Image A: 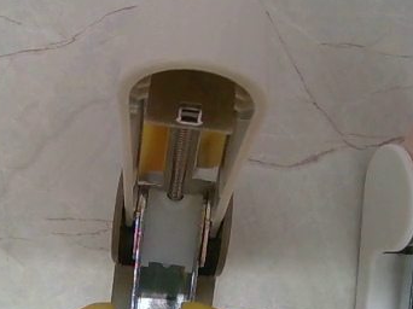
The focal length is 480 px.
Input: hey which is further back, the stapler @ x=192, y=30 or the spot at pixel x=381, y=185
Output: the spot at pixel x=381, y=185
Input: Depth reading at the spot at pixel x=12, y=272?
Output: 13 centimetres
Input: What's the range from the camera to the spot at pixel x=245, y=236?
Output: 14 centimetres
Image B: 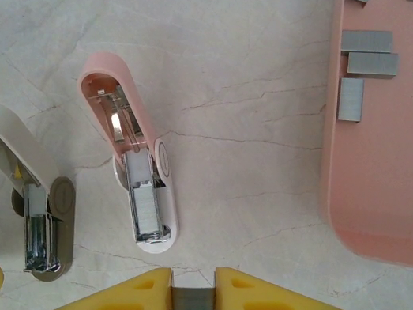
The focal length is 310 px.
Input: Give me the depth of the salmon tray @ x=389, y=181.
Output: 18 centimetres
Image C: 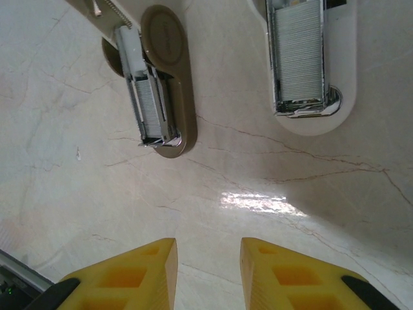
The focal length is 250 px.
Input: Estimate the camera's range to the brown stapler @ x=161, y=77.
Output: 11 centimetres
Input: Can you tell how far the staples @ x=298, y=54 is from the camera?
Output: 7 centimetres
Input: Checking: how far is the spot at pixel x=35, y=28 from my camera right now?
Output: 18 centimetres
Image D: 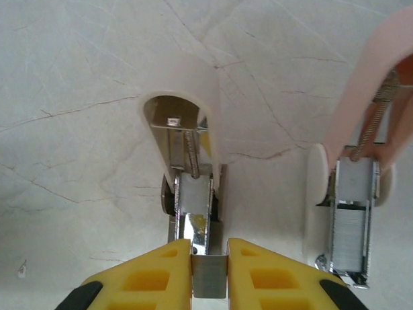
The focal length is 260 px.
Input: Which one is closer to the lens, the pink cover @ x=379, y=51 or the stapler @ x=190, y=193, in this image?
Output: the pink cover
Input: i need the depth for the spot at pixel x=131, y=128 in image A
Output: 8 centimetres
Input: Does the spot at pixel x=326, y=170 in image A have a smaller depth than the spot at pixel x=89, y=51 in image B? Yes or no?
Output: yes
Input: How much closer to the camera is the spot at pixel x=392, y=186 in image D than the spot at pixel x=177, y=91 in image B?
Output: 10 centimetres
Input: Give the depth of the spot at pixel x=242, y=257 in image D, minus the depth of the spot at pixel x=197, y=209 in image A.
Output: -4 centimetres
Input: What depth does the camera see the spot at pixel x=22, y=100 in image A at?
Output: 13 centimetres
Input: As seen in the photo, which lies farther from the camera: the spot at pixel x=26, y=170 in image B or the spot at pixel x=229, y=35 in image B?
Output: the spot at pixel x=229, y=35 in image B
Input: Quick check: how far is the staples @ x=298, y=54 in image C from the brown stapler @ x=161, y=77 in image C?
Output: 6 centimetres
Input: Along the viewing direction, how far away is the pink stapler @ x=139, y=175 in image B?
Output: 17 centimetres
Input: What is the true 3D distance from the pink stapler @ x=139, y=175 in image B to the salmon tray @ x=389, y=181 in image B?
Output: 14 centimetres
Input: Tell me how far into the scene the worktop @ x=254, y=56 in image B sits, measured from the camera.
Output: 20 centimetres
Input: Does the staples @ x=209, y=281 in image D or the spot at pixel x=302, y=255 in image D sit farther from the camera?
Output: the spot at pixel x=302, y=255 in image D
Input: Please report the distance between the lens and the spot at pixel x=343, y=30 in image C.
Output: 7 centimetres
